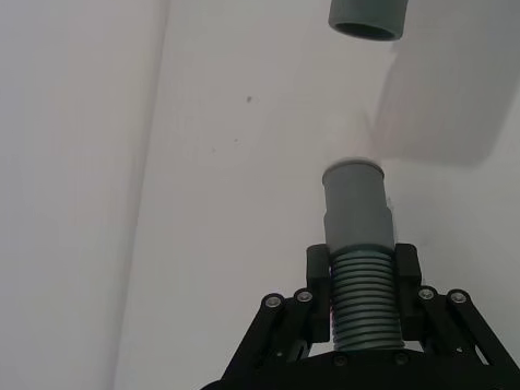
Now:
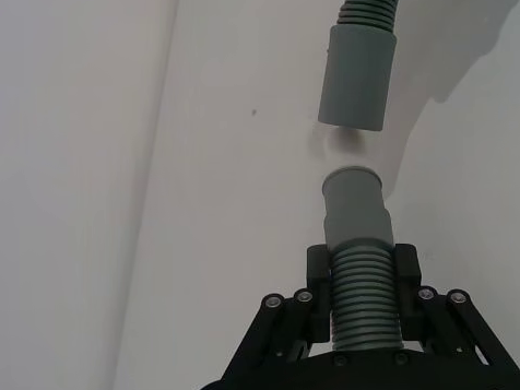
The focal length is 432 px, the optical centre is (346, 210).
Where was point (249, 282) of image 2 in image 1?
[248, 273]
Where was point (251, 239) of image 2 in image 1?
[250, 230]
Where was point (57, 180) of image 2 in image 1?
[54, 172]
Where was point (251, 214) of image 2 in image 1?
[249, 204]
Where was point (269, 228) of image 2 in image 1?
[267, 219]
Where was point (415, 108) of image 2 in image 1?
[415, 94]
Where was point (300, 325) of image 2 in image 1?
on the gripper
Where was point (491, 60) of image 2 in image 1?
[493, 42]
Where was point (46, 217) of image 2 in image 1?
[44, 210]
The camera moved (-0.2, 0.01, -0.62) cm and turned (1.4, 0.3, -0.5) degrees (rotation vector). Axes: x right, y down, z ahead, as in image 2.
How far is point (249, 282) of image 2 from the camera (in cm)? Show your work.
In image 1: (248, 273)
Lens distortion: small
Corrected for the turn = (248, 273) rotated by (-1.4, -0.3, 0.5) degrees = (245, 283)
Disparity in x = 245 − 249 = -4 px, too small to triangulate
Depth by eye ≈ 30.0 cm
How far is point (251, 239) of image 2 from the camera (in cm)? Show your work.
In image 1: (250, 230)
Lens distortion: small
Corrected for the turn = (250, 230) rotated by (-1.4, -0.3, 0.5) degrees = (247, 240)
Disparity in x = 247 − 251 = -4 px, too small to triangulate
Depth by eye ≈ 31.4 cm
